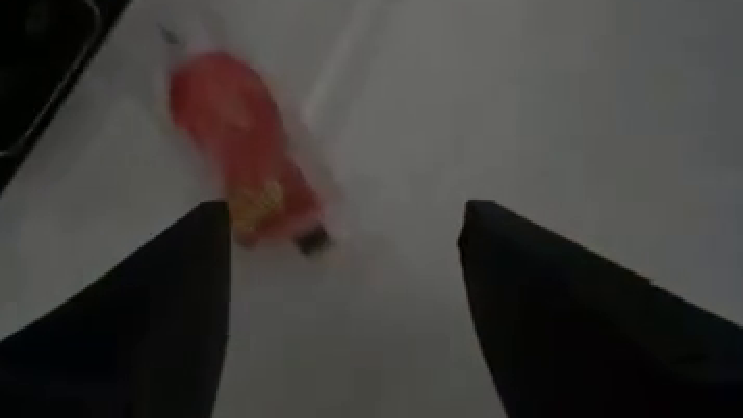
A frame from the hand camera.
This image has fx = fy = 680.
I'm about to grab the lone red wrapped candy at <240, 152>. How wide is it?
Approx. 1.9 centimeters.
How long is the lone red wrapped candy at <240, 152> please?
Approx. 5.0 centimeters.
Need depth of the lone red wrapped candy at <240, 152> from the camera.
Approx. 15.7 centimeters.
